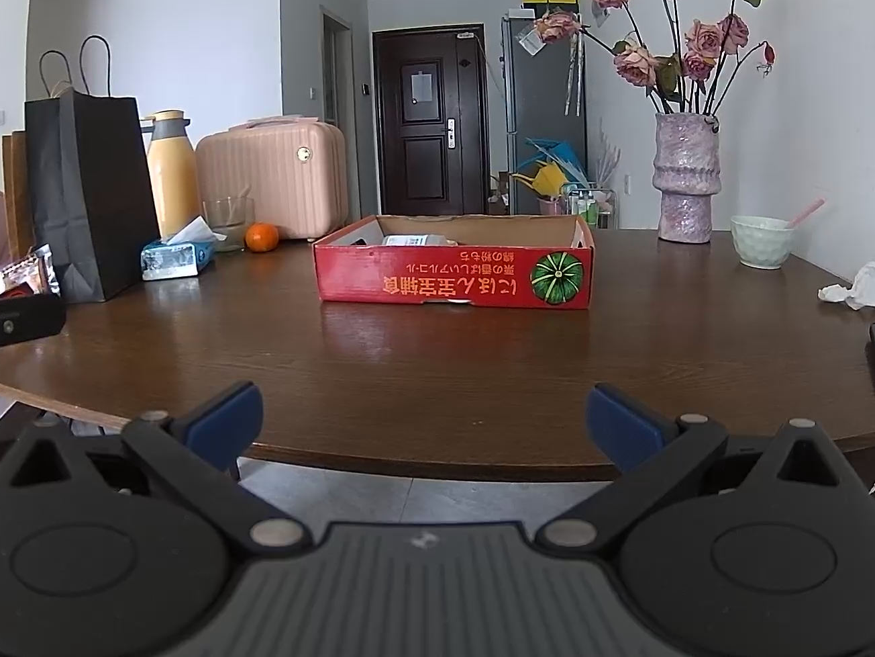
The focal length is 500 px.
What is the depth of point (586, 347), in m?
0.43
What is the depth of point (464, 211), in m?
5.19
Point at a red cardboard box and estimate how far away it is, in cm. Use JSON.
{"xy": [504, 260], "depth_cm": 53.0}
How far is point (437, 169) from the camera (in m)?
5.13
